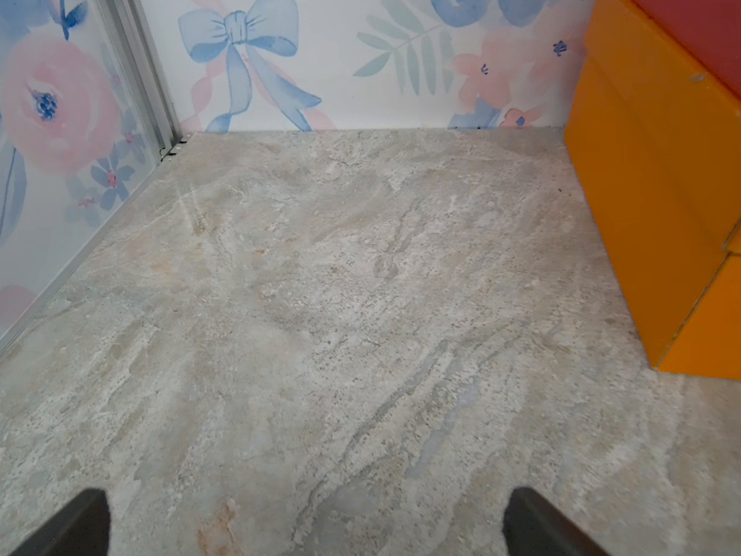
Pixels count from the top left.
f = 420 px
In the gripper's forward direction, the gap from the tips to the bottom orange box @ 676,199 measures 13.3cm.
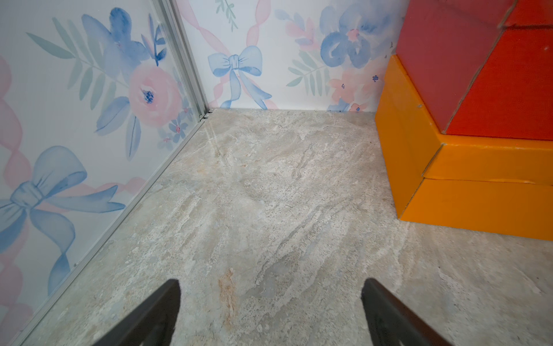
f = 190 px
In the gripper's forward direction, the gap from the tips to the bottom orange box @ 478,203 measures 10.8cm.
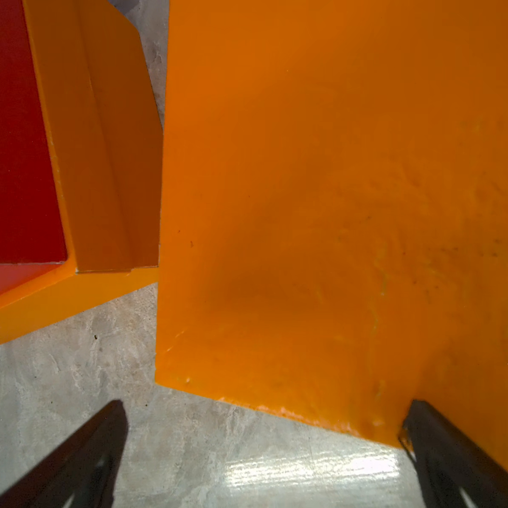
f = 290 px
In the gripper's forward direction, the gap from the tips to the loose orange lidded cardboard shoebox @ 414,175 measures 4.2cm.
